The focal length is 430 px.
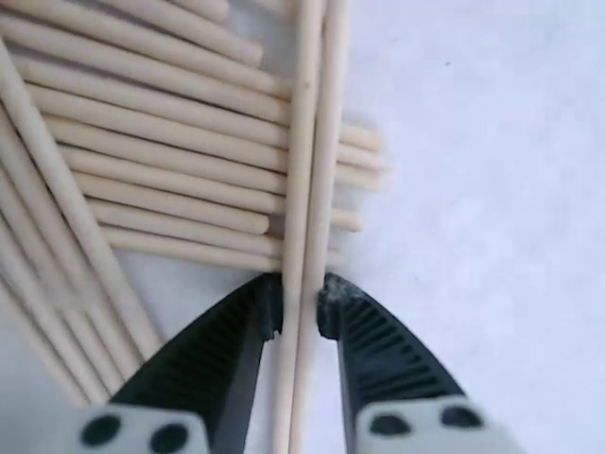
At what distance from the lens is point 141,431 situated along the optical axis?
73 millimetres

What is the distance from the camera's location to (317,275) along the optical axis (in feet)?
0.387

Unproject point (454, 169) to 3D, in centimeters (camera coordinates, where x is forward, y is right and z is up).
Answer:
(11.5, 3.9, 1.6)

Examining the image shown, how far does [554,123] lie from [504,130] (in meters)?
0.013

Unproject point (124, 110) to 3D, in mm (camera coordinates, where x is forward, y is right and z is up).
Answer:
(98, -43, 27)

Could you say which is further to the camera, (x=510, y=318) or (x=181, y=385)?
(x=510, y=318)

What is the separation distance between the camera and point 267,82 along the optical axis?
99 millimetres

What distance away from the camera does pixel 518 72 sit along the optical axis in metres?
0.107

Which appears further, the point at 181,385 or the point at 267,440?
the point at 267,440

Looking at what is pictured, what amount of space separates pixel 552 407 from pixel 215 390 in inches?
4.88

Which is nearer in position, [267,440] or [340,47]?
[340,47]

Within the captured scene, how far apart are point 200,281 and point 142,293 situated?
0.056 feet

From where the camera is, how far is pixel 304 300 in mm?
121

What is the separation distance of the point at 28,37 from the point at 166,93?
0.030m

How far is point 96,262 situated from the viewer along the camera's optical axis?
0.111m

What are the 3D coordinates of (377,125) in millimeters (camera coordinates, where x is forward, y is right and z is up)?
(110, 17, 26)

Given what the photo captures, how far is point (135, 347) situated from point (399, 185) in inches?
3.50

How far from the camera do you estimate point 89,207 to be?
4.14 inches

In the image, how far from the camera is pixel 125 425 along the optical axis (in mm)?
74

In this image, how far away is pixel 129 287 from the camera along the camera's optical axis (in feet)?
0.389

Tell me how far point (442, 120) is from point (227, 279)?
74 millimetres
